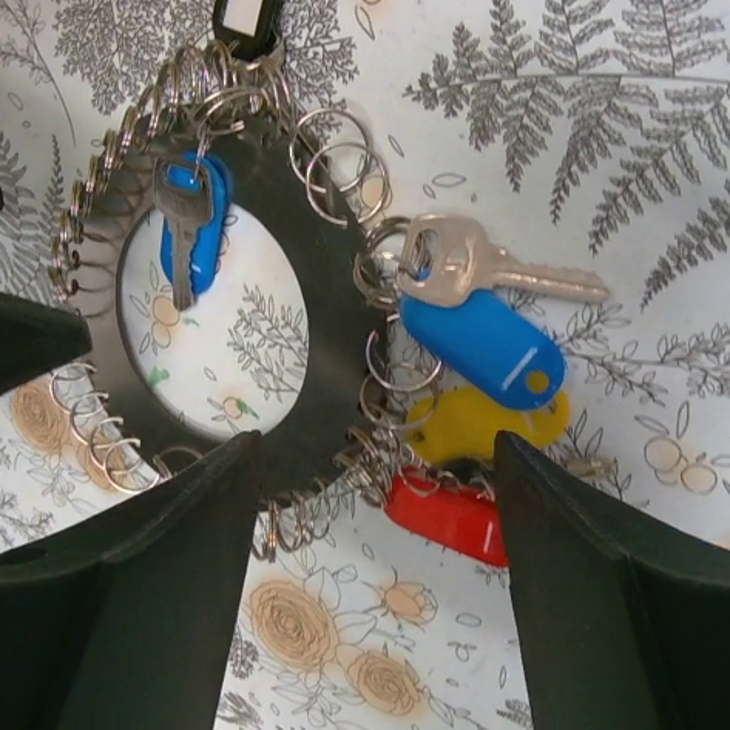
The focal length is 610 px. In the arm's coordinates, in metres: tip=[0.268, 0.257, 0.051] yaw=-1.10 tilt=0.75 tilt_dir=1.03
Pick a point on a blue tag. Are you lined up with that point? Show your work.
Blue tag: pixel (482, 340)
Where the gripper would land if lowered straight down: (429, 404)
Error right in the picture ≈ 0.019 m
Error up in the picture ≈ 0.023 m
Picture right, in the arm's axes = (cos(yaw), sin(yaw)) = (cos(-1.10), sin(-1.10)) = (0.454, -0.891)
Picture up, in the arm's axes = (-sin(yaw), cos(yaw)) = (0.891, 0.454)
Move = error right × picture right + error up × picture up = 0.019 × (0.454, -0.891) + 0.023 × (0.891, 0.454) = (0.029, -0.006) m
Goal = tip + move = (0.268, 0.257) + (0.029, -0.006) = (0.297, 0.251) m
Distance to move = √(0.029² + (-0.006)²) = 0.030 m
Lined up (within 0.02 m)? 0.030 ≥ 0.02, so no
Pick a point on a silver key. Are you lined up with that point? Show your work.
Silver key: pixel (187, 209)
Where the gripper would land if lowered straight down: (429, 404)
Error right in the picture ≈ -0.082 m
Error up in the picture ≈ 0.056 m
Picture right, in the arm's axes = (cos(yaw), sin(yaw)) = (cos(-1.10), sin(-1.10)) = (0.454, -0.891)
Picture up, in the arm's axes = (-sin(yaw), cos(yaw)) = (0.891, 0.454)
Move = error right × picture right + error up × picture up = -0.082 × (0.454, -0.891) + 0.056 × (0.891, 0.454) = (0.013, 0.098) m
Goal = tip + move = (0.268, 0.257) + (0.013, 0.098) = (0.281, 0.355) m
Distance to move = √(0.013² + 0.098²) = 0.099 m
Lined up (within 0.02 m)? 0.099 ≥ 0.02, so no
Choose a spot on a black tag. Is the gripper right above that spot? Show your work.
Black tag: pixel (249, 11)
Where the gripper would land if lowered straight down: (429, 404)
Error right in the picture ≈ -0.056 m
Error up in the picture ≈ 0.111 m
Picture right, in the arm's axes = (cos(yaw), sin(yaw)) = (cos(-1.10), sin(-1.10)) = (0.454, -0.891)
Picture up, in the arm's axes = (-sin(yaw), cos(yaw)) = (0.891, 0.454)
Move = error right × picture right + error up × picture up = -0.056 × (0.454, -0.891) + 0.111 × (0.891, 0.454) = (0.073, 0.100) m
Goal = tip + move = (0.268, 0.257) + (0.073, 0.100) = (0.341, 0.357) m
Distance to move = √(0.073² + 0.100²) = 0.124 m
Lined up (within 0.02 m)? 0.124 ≥ 0.02, so no
